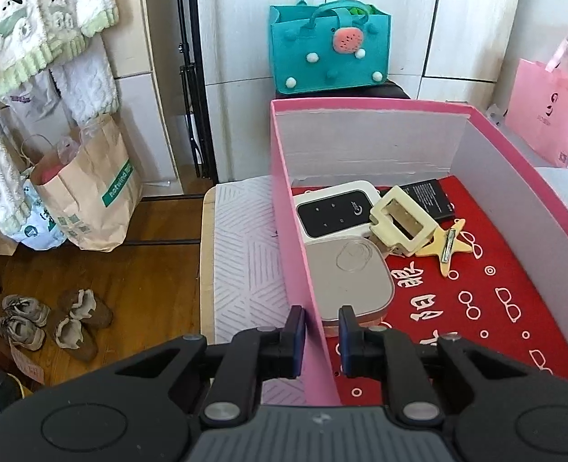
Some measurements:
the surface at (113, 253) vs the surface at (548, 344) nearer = surface at (548, 344)
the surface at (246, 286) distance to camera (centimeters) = 26.8
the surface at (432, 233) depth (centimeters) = 27.2
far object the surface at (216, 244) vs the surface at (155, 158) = surface at (155, 158)
